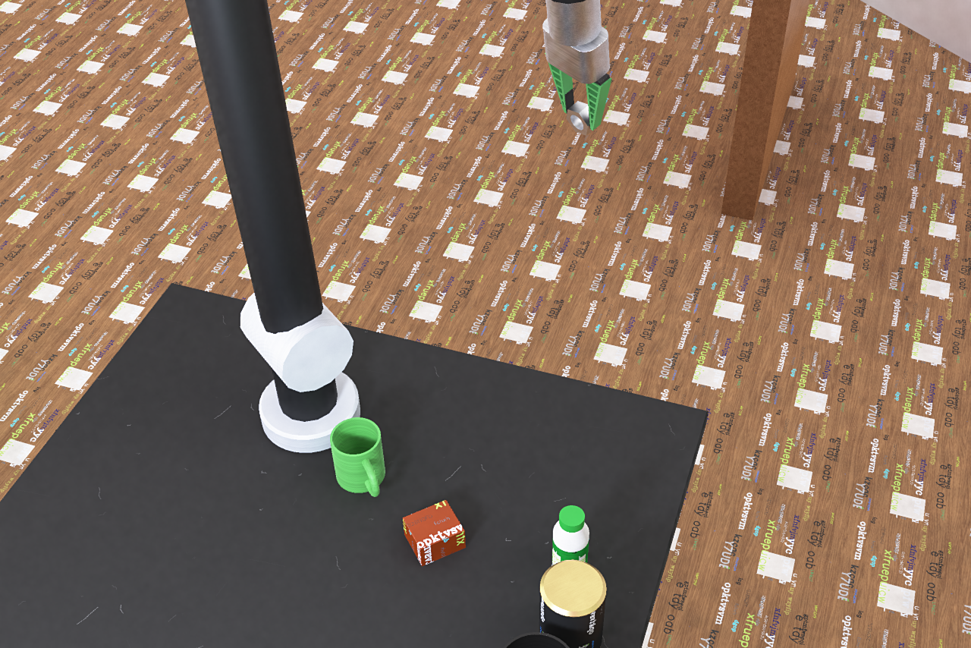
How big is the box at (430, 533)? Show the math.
Actual span ≈ 6.7 cm
Edge pixels: (410, 543), (459, 521)
Span in pixels = √((459 - 410)² + (543 - 521)²) = 54 px
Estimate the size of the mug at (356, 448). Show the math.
Actual span ≈ 9.6 cm
Edge pixels: (352, 418), (362, 492)
Span in pixels = √((362 - 352)² + (492 - 418)²) = 75 px
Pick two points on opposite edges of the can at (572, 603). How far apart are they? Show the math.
Actual span ≈ 7.2 cm
Edge pixels: (539, 601), (605, 606)
Span in pixels = √((605 - 539)² + (606 - 601)²) = 66 px
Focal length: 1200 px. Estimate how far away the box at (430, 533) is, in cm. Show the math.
Depth = focal length × actual span / span in pixels = 1200 × 6.7 / 54 = 148.9 cm
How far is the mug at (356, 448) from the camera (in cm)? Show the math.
Depth = focal length × actual span / span in pixels = 1200 × 9.6 / 75 = 153.6 cm
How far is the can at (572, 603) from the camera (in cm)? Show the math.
Depth = focal length × actual span / span in pixels = 1200 × 7.2 / 66 = 130.9 cm
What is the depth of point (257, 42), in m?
1.220
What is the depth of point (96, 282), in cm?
320.6
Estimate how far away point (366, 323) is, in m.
3.074
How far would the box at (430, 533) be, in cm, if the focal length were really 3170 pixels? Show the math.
Depth = focal length × actual span / span in pixels = 3170 × 6.7 / 54 = 393.3 cm
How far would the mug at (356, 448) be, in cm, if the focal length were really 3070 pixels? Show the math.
Depth = focal length × actual span / span in pixels = 3070 × 9.6 / 75 = 393.0 cm
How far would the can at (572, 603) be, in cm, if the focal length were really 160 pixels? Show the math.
Depth = focal length × actual span / span in pixels = 160 × 7.2 / 66 = 17.5 cm
